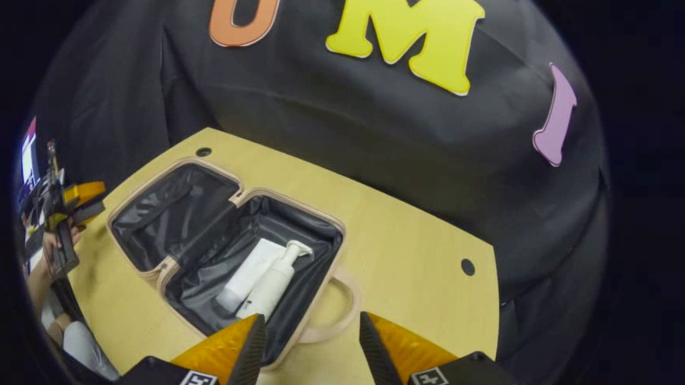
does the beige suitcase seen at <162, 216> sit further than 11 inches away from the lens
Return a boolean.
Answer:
true
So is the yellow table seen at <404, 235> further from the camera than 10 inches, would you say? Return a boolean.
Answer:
true
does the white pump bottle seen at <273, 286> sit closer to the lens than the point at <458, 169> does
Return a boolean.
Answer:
true
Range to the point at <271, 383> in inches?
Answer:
approx. 10.1 inches
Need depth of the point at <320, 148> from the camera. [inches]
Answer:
approx. 27.9 inches
